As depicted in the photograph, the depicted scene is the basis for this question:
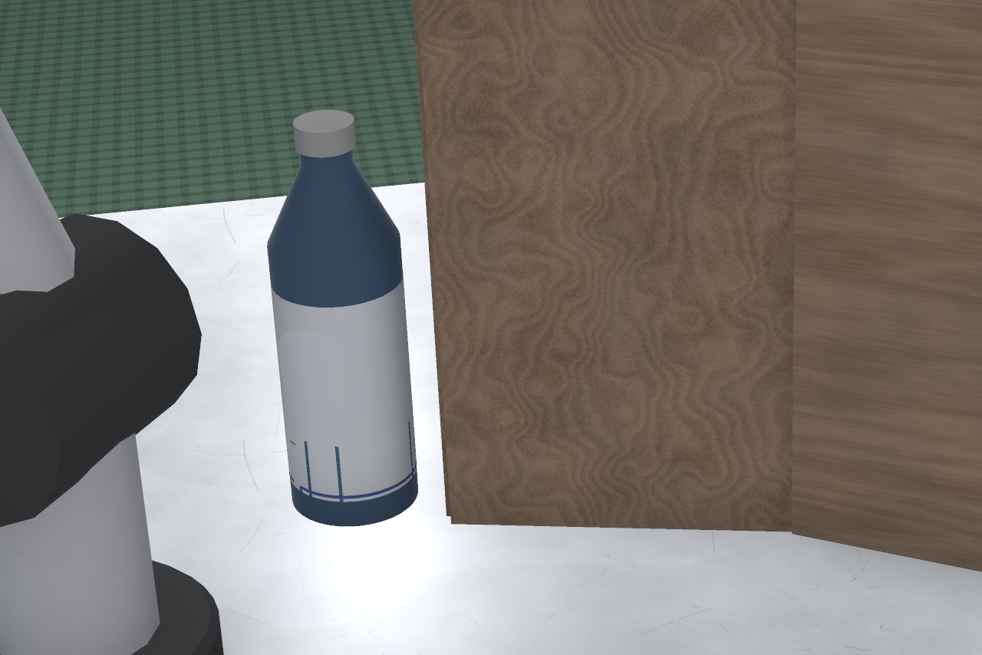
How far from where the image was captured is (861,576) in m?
1.195

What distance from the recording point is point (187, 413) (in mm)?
1378

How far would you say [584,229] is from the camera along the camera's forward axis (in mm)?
1172

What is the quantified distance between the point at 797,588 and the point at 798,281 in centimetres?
15.2

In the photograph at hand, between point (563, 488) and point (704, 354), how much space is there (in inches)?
4.18

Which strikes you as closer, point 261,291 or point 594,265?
point 594,265

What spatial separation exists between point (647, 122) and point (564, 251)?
7.9 centimetres

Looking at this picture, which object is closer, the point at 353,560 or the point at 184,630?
the point at 184,630

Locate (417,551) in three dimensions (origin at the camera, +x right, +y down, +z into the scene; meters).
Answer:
(-0.037, 0.114, 1.235)

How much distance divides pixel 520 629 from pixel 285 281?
207mm

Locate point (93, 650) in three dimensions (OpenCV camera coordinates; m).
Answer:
(-0.178, 0.145, 1.090)

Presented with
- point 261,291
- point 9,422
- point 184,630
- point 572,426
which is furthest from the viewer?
point 261,291

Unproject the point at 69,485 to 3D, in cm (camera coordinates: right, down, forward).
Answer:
(-18.0, 6.7, 103.7)

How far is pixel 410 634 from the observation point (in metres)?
1.169

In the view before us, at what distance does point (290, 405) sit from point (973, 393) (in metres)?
0.344

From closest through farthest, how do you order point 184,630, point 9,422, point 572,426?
point 9,422 → point 184,630 → point 572,426

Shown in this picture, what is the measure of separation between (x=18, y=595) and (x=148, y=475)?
244 mm

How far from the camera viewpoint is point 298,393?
123.3cm

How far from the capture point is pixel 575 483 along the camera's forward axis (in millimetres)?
1237

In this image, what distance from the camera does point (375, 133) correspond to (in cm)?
353.7

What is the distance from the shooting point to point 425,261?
1542 millimetres

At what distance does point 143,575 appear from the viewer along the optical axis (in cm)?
110.0

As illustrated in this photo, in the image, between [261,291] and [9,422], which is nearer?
[9,422]
